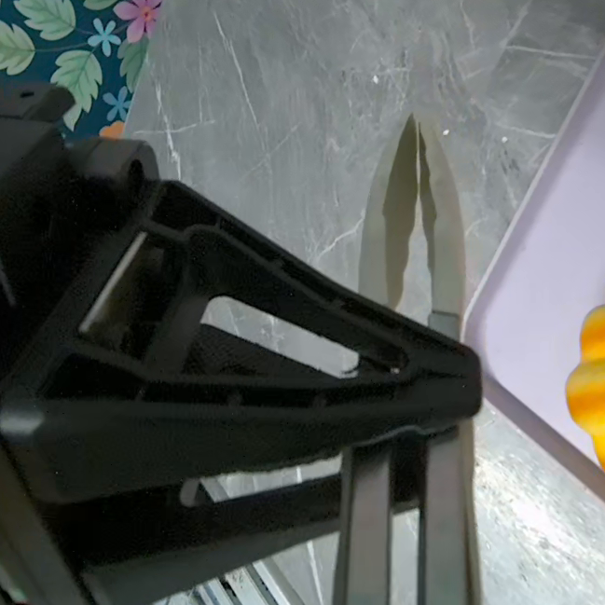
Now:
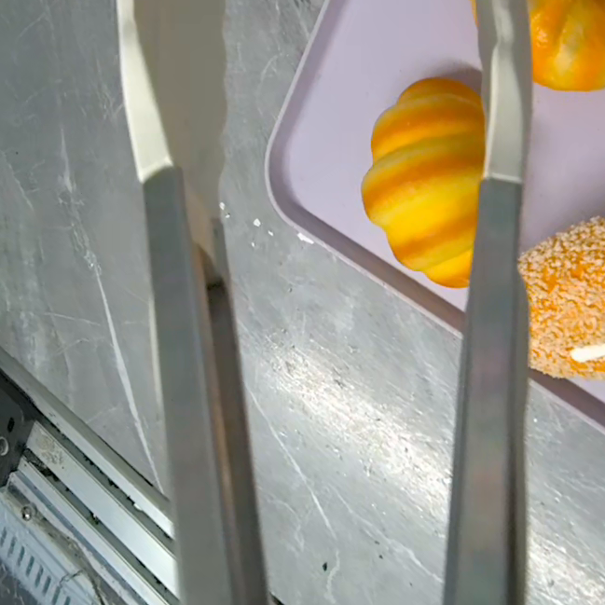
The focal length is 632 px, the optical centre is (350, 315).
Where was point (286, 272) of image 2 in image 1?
[476, 446]
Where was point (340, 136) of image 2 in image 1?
[545, 314]
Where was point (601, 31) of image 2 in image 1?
out of view
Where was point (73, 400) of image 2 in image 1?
hidden
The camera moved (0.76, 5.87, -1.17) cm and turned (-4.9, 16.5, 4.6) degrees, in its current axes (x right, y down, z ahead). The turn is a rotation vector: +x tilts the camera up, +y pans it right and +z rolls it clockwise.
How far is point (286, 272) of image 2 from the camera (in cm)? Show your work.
In image 1: (476, 446)
Lens distortion: small, but non-square pixels can throw off triangulation
Depth by eye ≈ 36.7 cm
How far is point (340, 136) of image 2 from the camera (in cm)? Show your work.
In image 1: (545, 314)
Lens distortion: small, but non-square pixels can throw off triangulation
Depth by eye ≈ 34.4 cm
